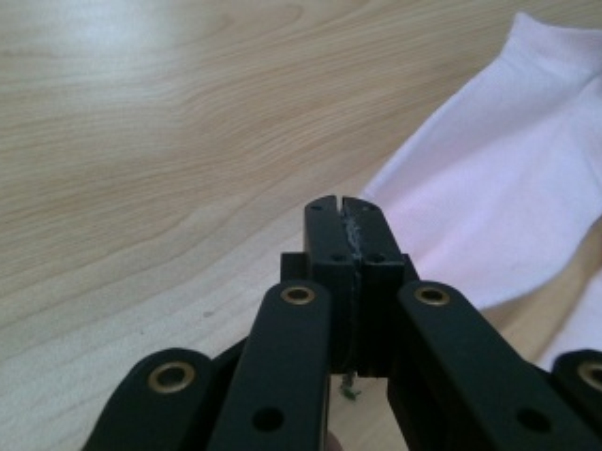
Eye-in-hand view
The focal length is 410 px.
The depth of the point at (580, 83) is 18.1 cm.
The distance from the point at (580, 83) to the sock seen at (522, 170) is 4.5 cm.
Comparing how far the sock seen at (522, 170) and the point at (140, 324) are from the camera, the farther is the sock seen at (522, 170).
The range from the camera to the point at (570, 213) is 17.8 cm.
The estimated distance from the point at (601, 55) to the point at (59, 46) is 23.5 cm.
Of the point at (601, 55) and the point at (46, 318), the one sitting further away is the point at (601, 55).
